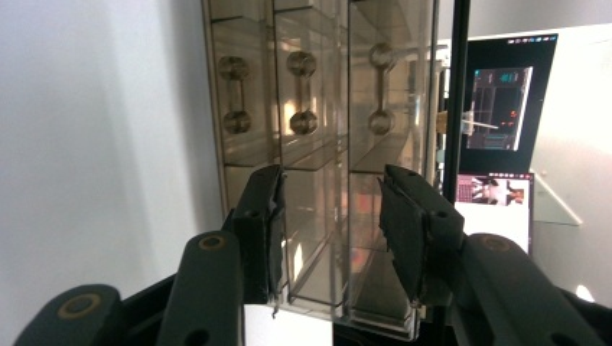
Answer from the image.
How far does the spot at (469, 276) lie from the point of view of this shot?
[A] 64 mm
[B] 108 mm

A

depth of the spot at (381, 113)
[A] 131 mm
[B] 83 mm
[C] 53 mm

A

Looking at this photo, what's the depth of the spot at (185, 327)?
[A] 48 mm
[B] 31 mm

A

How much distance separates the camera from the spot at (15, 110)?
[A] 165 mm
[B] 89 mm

B

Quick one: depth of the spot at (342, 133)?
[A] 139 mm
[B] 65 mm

A

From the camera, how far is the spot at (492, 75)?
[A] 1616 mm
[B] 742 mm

A

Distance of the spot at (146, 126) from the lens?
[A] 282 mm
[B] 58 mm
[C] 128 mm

C

